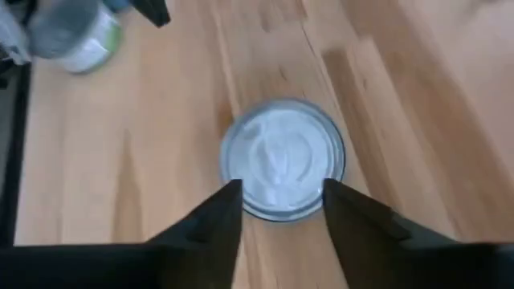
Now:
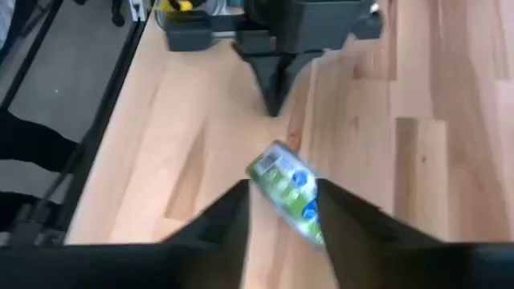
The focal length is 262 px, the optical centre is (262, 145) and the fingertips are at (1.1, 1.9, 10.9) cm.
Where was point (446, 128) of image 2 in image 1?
[374, 43]
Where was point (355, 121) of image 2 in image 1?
[281, 74]
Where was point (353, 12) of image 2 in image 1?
out of view
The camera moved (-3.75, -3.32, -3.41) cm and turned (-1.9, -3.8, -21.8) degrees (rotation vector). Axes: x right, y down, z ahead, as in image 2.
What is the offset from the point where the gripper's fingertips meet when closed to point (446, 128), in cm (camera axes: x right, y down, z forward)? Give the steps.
Same point in image 1: (374, 43)
Lens distortion: small
Without the rotation = (374, 43) rotated by (1.9, 3.8, 21.8) degrees = (430, 84)
Shift in y = 84 − 128 = -44 px
Pixels from centre = 84 − 145 = -61 px
Depth = (focal length × move down − pixels from centre × move ahead) / shift = (262 × (-3.32) − (-61) × (-3.41)) / (-44) = (-869.84 − 208.01) / (-44) = -1077.85 / (-44) = 24.5 cm
Right of the camera ≈ 17.4 cm
Down from the camera ≈ -1.6 cm
From the fingertips = (right, down, depth) − fingertips = (17.4, -1.6, 24.5) − (1.1, 1.9, 10.9) = (16.3, -3.5, 13.6) cm
Between the fingers? no
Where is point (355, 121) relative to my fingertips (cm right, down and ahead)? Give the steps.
Same point in image 1: (281, 74)
Lens distortion: small
Without the rotation = (281, 74) rotated by (1.9, 3.8, 21.8) degrees = (326, 80)
Shift in y = 80 − 121 = -41 px
Pixels from centre = 80 − 145 = -65 px
Depth = (focal length × move down − pixels from centre × move ahead) / shift = (262 × (-3.32) − (-65) × (-3.41)) / (-41) = (-869.84 − 221.65) / (-41) = -1091.49 / (-41) = 26.6 cm
Right of the camera = (x − centre x) × depth / focal length = (355 − 262) × 26.6 / 262 = 9.4 cm
Down from the camera = (y − centre y) × depth / focal length = (121 − 145) × 26.6 / 262 = -2.4 cm
From the fingertips = (right, down, depth) − fingertips = (9.4, -2.4, 26.6) − (1.1, 1.9, 10.9) = (8.3, -4.3, 15.7) cm
Between the fingers? no
